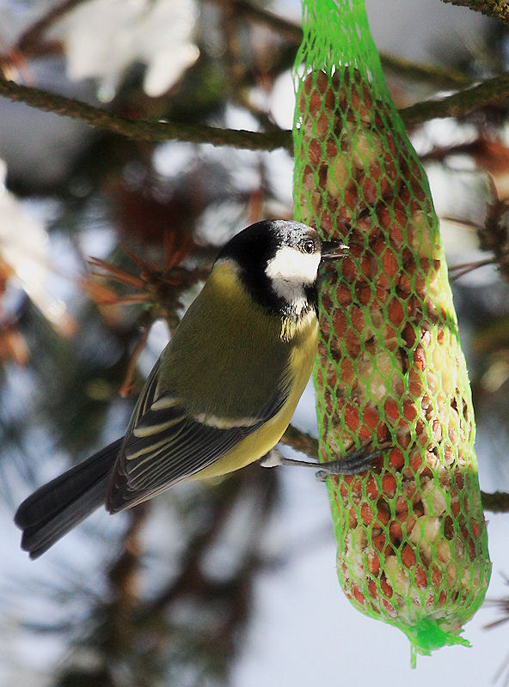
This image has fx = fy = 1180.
What would a ruler say the great tit bird located at (208, 385) is, lengthwise? I need it in cm. Roughly is fine.
13 cm.
